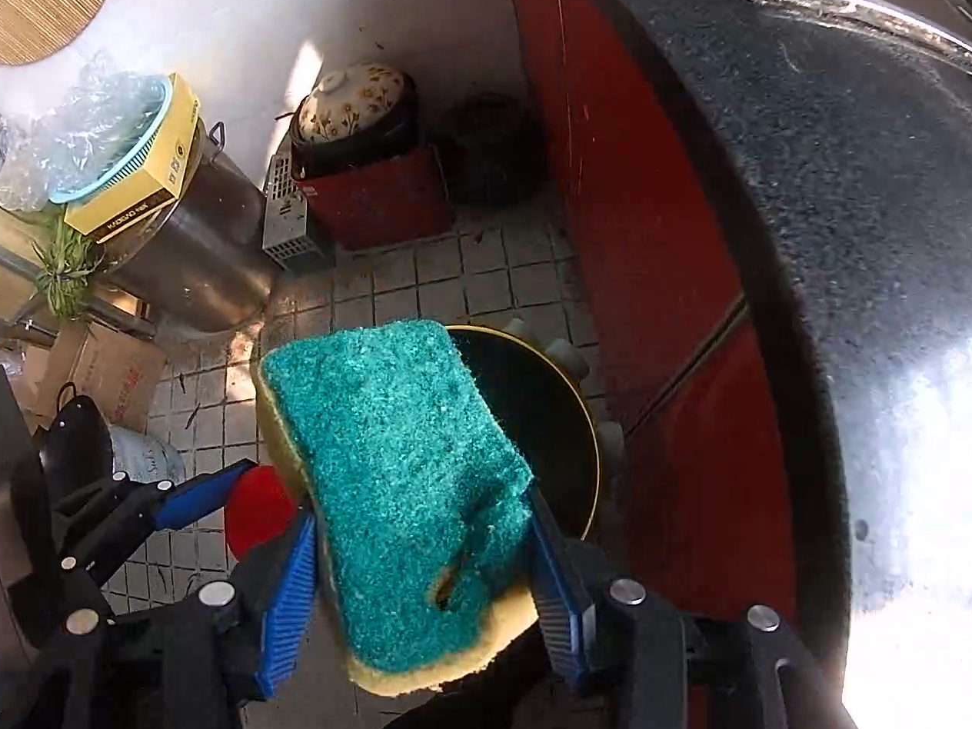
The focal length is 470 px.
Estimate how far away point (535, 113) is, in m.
0.834
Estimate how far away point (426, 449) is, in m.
0.115
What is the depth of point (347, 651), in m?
0.093
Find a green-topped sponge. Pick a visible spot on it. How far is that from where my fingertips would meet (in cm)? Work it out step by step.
Where the fingertips would meet: pixel (428, 517), depth: about 12.9 cm
Green-topped sponge: pixel (380, 420), depth: about 11.7 cm
Ahead = object depth - fingertip depth = 11.7 - 12.9 = -1.2 cm
Right of the fingertips: about -1.2 cm
Down from the fingertips: about -2.8 cm
Distance = sqrt(ahead^2 + right^2 + down^2) = sqrt((-1.2)^2 + (-1.2)^2 + (-2.8)^2) = 3.3 cm
